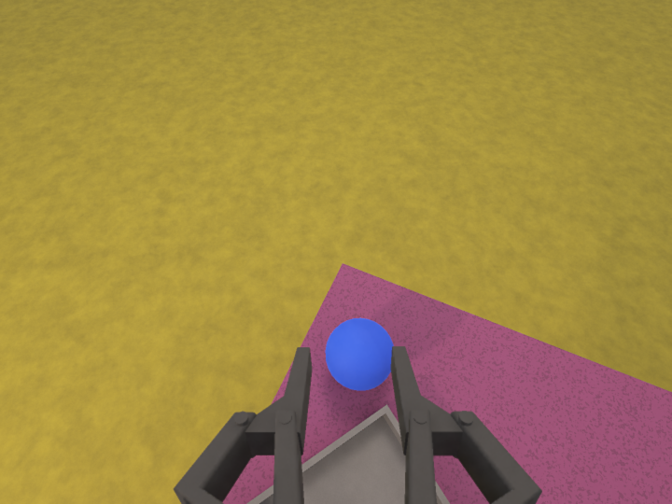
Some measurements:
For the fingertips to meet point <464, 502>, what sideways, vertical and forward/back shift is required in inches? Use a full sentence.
In gripper coordinates, the offset from the fingertips to point <464, 502> is 4.1 inches to the right, 8.6 inches down and 1.5 inches forward.
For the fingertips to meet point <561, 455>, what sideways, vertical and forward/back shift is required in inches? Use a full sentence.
In gripper coordinates, the offset from the fingertips to point <561, 455> is 7.9 inches to the right, 8.0 inches down and 2.8 inches forward.
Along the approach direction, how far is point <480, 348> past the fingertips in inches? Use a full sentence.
The approach-axis offset between the TCP and point <480, 348> is 6.2 inches.
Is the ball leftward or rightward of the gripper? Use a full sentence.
The ball is positioned to the gripper's right.
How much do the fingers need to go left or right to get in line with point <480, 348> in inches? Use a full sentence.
For the fingers to line up with point <480, 348>, the hand should shift 5.7 inches to the right.
